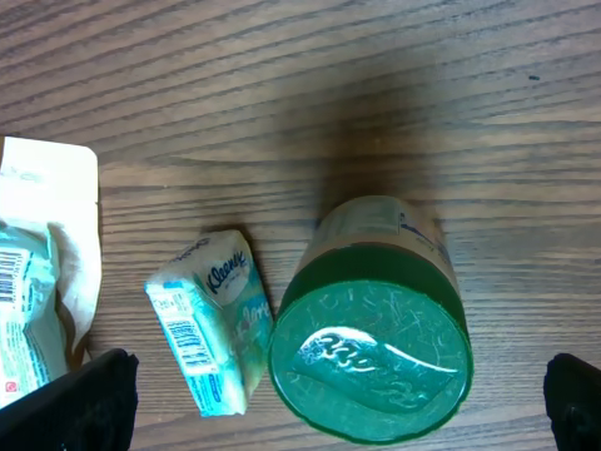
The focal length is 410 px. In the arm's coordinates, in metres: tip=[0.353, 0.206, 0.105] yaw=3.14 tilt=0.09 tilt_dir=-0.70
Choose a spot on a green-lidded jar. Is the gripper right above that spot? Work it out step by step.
Green-lidded jar: at (369, 357)
Spot straight below the gripper: (356, 309)
Offset right in the image ≈ 0.004 m
Offset up in the image ≈ -0.017 m
Image right, in the arm's axes = (cos(yaw), sin(yaw)) = (cos(3.14), sin(3.14)) = (-1.000, 0.002)
Image up, in the arm's axes = (-sin(yaw), cos(yaw)) = (-0.002, -1.000)
Move = offset right × image right + offset up × image up = 0.004 × (-1.000, 0.002) + (-0.017) × (-0.002, -1.000) = (-0.004, 0.017) m
Target = tip + move = (0.353, 0.206) + (-0.004, 0.017) = (0.349, 0.223) m
Distance to move = √((-0.004)² + 0.017²) = 0.017 m
Lined up (within 0.02 m)? 0.017 < 0.02, so yes
